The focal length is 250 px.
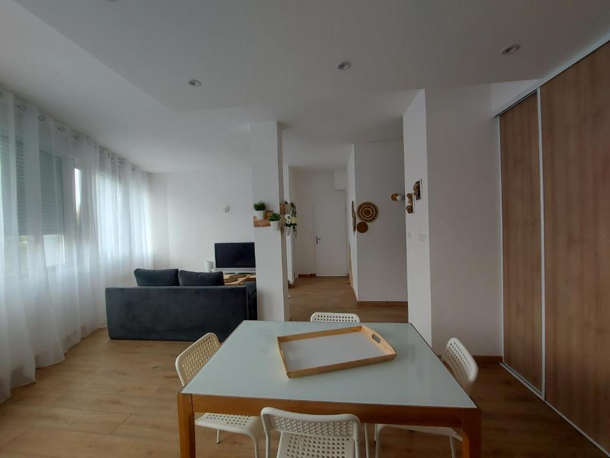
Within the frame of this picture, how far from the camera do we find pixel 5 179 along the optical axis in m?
2.28

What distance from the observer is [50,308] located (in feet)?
8.66

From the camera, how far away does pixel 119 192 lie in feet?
14.0

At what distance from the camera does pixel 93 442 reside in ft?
5.47

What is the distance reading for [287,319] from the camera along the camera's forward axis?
322 centimetres

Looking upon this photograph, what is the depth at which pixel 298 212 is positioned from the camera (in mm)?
6332

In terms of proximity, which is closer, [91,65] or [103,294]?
[91,65]

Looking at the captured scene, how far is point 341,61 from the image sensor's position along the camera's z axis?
1.49 meters

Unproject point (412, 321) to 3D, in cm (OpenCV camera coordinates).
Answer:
(128, 110, 301)

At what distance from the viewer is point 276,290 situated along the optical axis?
122 inches

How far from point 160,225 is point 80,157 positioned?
2.42m

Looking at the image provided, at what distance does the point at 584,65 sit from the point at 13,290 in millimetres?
4648

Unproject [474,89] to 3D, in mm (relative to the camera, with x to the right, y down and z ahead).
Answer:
(1546, -1275, 2303)

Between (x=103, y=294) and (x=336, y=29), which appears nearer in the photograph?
(x=336, y=29)

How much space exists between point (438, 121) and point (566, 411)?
237 centimetres

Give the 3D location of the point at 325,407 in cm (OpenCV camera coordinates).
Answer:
(8, 67, 95)

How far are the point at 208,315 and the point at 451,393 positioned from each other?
104 inches

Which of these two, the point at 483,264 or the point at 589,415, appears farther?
the point at 483,264

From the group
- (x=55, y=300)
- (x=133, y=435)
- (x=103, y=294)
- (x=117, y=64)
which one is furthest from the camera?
(x=103, y=294)

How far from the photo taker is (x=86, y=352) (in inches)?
114

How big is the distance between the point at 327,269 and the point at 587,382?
16.4ft

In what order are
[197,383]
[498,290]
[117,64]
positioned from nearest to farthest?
[197,383]
[117,64]
[498,290]

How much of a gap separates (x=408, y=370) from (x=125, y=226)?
15.8 feet
